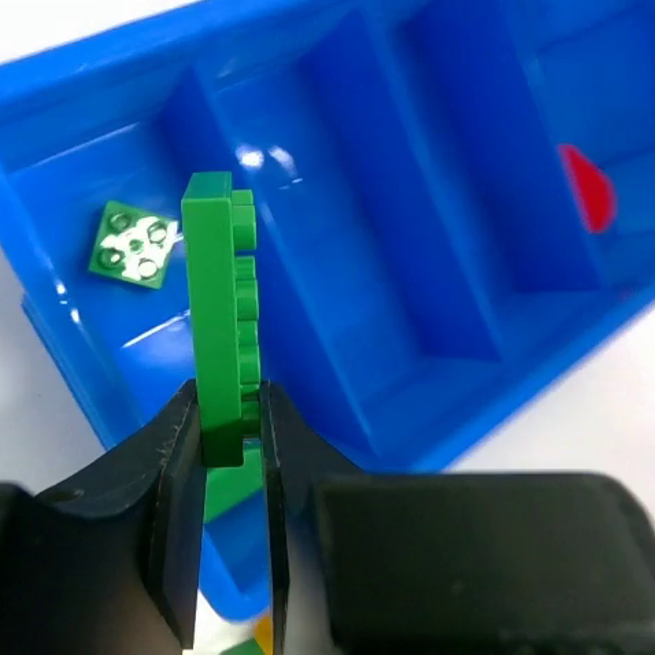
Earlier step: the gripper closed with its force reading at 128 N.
Sideways, where's the blue tray at <22, 93> compared to the fingertips? Answer in mm. Roughly is fine. Count right as positive. Answer: -64
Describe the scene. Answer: A black gripper is holding a long green toy brick above a blue tray split into compartments. A small green piece with white marks lies in one compartment, and a red object sits in another. The tray rests on a pale surface.
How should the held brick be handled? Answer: Keep a steady, moderate grip on its sides so it doesn't slip or twist.
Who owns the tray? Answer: Can't tell from the photo.
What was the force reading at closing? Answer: 128 N.
Can you tell which is nearer the fingertips, the flat green lego at <222, 326> or the small green lego at <133, 244>? Answer: flat green lego
